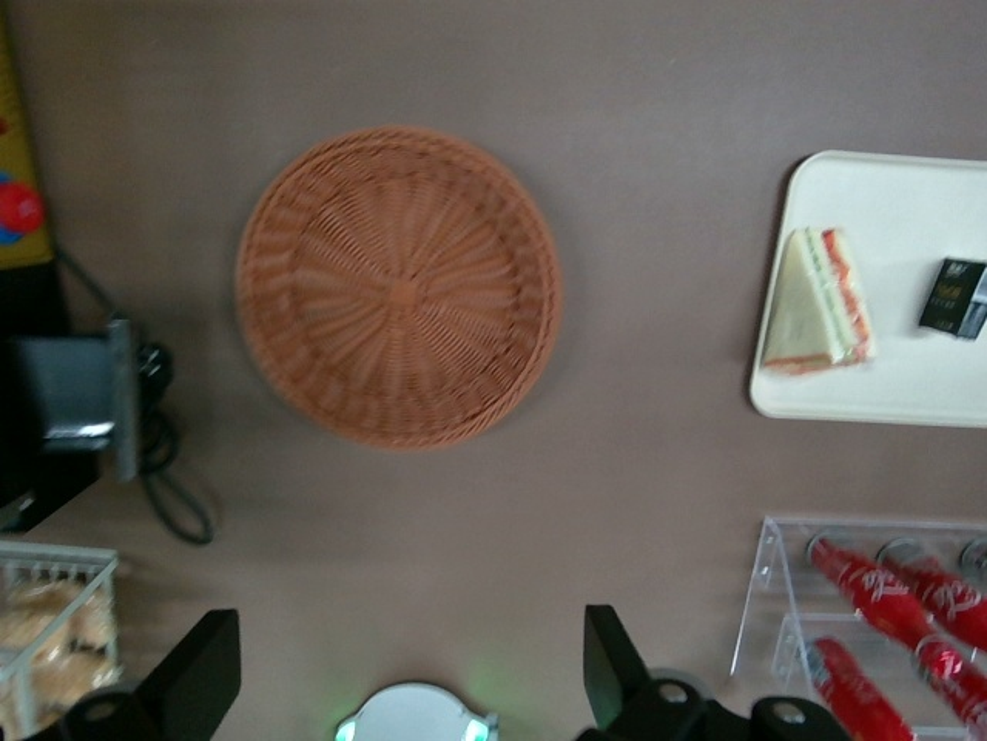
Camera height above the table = 59.9 cm
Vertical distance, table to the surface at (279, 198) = 4.6 cm
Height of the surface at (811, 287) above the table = 4.8 cm
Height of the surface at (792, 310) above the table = 3.0 cm
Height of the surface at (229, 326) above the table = 0.0 cm
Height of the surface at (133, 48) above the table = 0.0 cm
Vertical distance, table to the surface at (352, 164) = 3.5 cm
